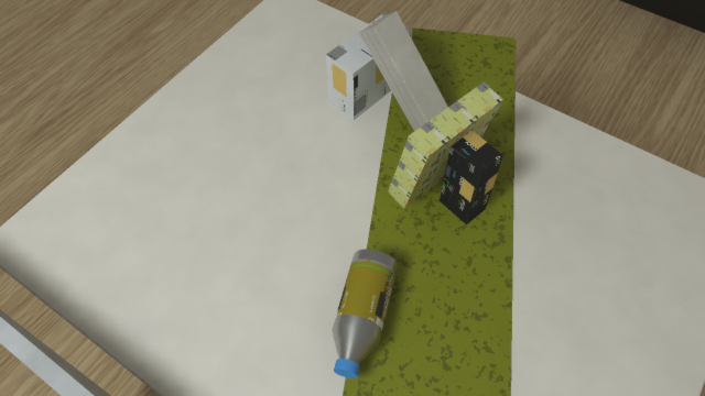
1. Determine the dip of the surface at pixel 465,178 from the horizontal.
around 90 deg
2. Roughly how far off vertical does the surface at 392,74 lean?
around 1 deg
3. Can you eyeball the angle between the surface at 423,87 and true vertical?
around 44 deg
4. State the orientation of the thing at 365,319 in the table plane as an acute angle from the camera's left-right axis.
around 76 deg
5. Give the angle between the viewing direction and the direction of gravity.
around 33 deg
